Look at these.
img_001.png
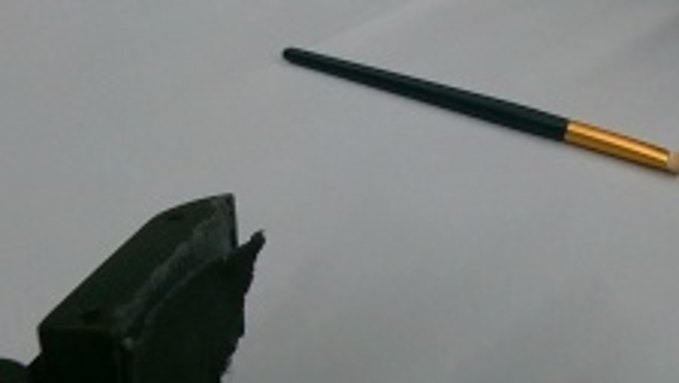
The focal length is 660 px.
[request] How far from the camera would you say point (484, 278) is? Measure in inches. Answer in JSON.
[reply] {"estimate_in": 7.4}
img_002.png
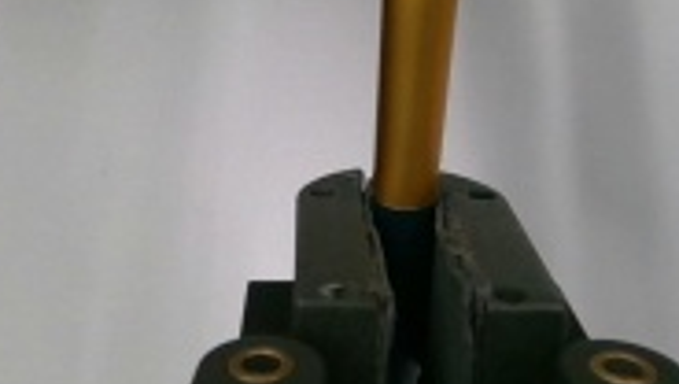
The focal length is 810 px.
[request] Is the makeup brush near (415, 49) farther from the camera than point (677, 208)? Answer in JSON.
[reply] {"estimate": false}
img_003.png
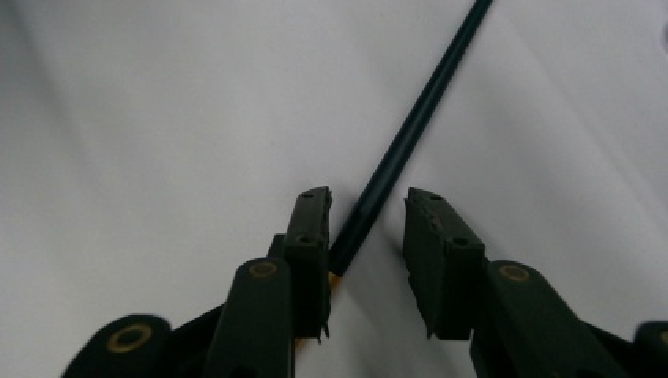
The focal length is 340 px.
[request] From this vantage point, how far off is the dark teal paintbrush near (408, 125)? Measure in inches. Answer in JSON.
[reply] {"estimate_in": 4.6}
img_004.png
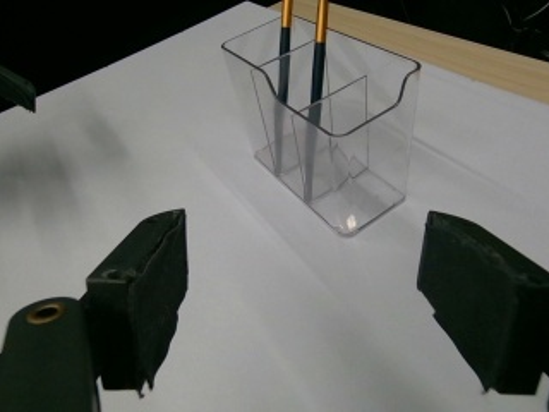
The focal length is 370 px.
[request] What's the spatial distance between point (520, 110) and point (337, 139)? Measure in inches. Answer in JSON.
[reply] {"estimate_in": 8.3}
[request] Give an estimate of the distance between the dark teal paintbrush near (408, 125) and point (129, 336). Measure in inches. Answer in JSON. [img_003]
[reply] {"estimate_in": 3.8}
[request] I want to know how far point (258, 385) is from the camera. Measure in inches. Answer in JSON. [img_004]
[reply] {"estimate_in": 7.9}
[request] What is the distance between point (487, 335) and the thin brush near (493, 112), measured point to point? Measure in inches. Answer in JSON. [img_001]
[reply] {"estimate_in": 3.5}
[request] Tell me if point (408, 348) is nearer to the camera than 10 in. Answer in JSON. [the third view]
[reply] {"estimate": true}
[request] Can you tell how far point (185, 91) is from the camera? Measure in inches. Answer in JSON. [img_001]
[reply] {"estimate_in": 9.7}
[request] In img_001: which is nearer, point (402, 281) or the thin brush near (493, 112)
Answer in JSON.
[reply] {"estimate": "point (402, 281)"}
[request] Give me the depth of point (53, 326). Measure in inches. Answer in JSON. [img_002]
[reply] {"estimate_in": 8.2}
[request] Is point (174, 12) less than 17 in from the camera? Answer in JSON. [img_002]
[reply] {"estimate": true}
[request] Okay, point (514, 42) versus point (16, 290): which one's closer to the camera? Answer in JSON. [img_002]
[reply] {"estimate": "point (16, 290)"}
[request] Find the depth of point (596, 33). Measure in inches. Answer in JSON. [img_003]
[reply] {"estimate_in": 4.5}
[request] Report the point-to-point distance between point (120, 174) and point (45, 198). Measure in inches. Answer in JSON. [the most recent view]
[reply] {"estimate_in": 3.0}
